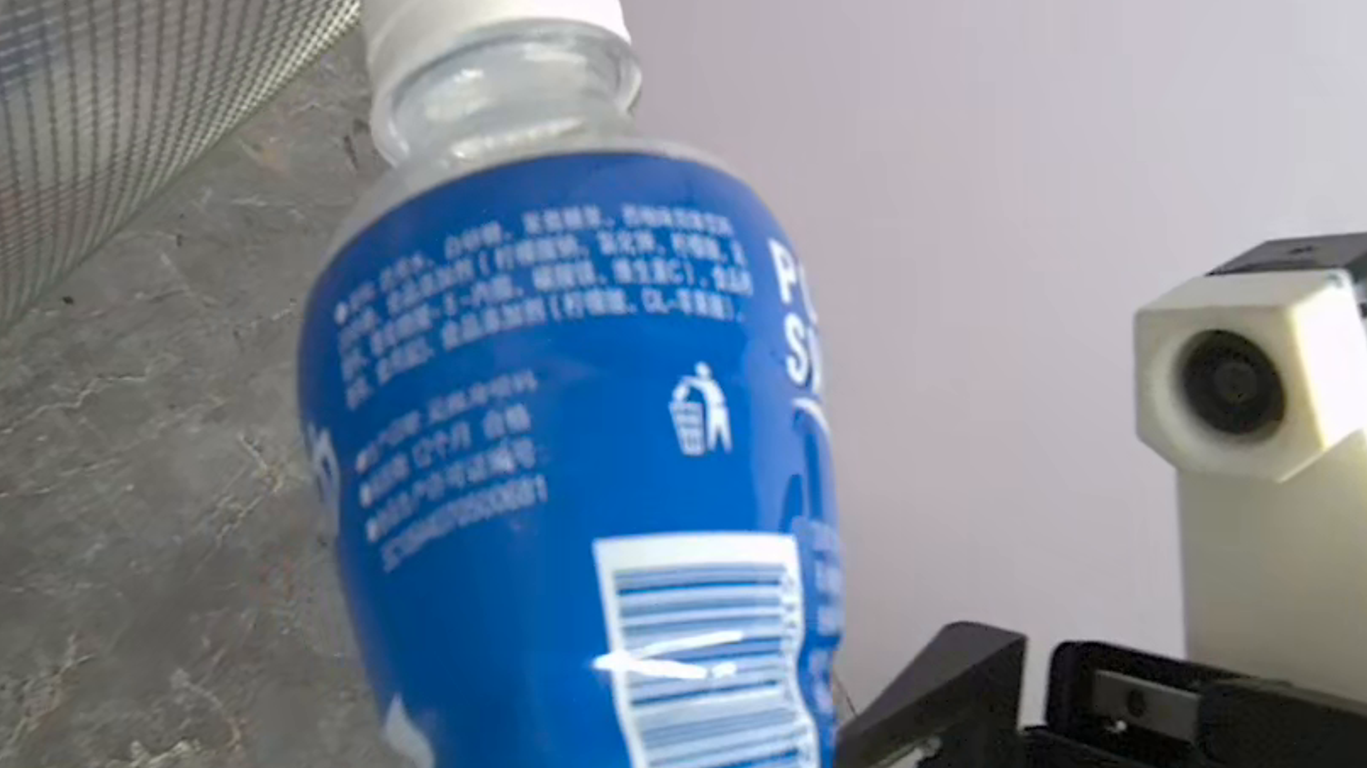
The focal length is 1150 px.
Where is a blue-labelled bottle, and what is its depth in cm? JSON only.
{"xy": [560, 365], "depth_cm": 9.1}
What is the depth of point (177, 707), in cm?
32.6
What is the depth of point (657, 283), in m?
0.096
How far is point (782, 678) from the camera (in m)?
0.093
